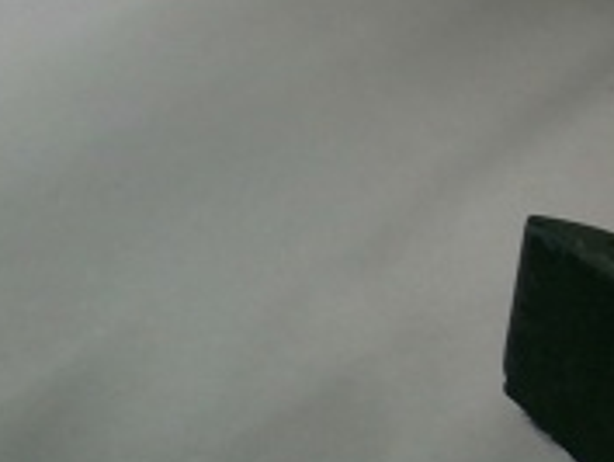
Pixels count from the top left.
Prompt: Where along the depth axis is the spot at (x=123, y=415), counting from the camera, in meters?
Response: 0.121 m

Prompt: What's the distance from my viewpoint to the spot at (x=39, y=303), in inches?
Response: 5.1 in

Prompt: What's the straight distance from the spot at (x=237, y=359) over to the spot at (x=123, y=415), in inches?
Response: 0.8 in

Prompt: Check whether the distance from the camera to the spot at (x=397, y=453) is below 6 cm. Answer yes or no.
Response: No

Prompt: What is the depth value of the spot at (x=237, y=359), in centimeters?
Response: 13.0 cm

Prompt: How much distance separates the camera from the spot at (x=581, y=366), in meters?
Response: 0.090 m

